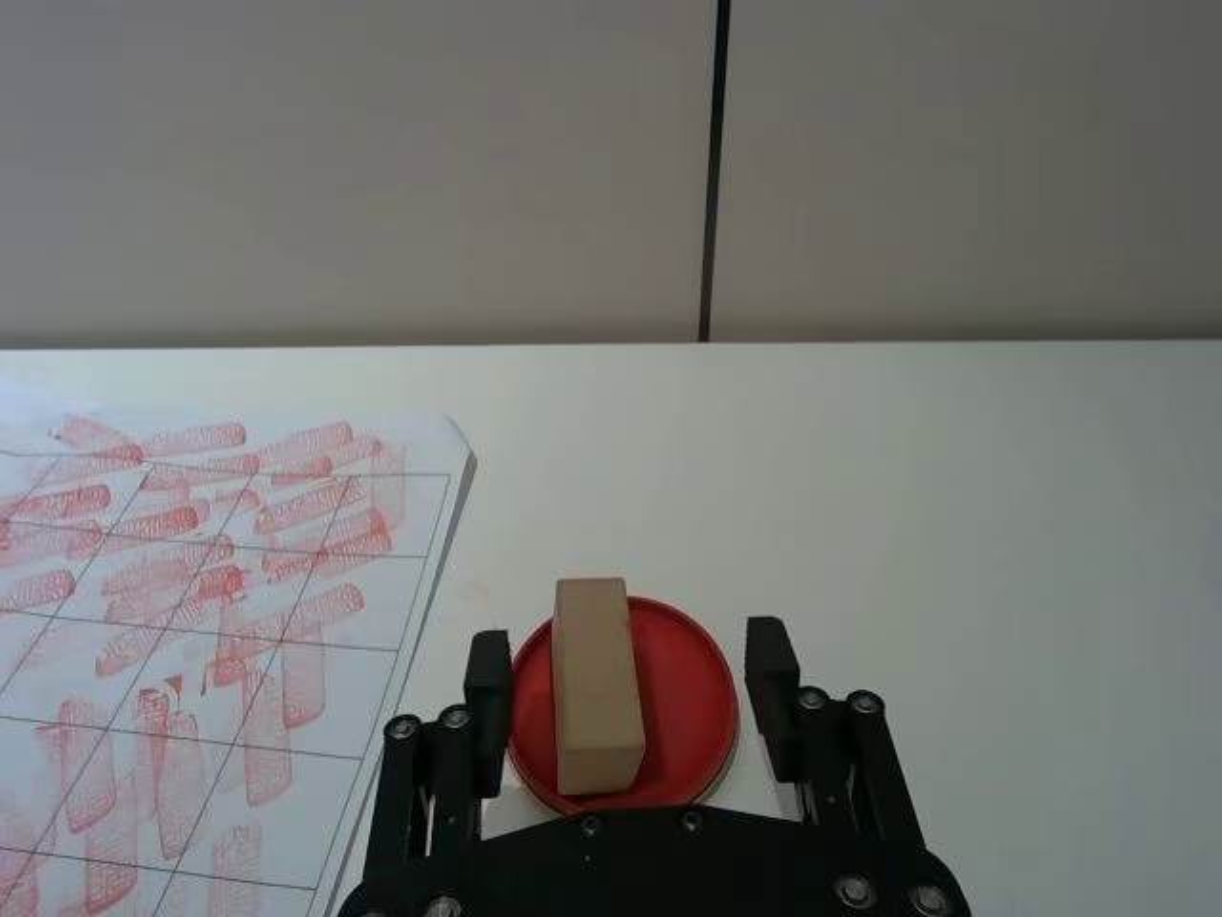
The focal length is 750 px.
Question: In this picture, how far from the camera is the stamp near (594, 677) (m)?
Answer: 0.184 m.

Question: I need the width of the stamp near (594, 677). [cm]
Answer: 2.1 cm.

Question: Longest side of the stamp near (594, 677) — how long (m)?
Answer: 0.053 m.

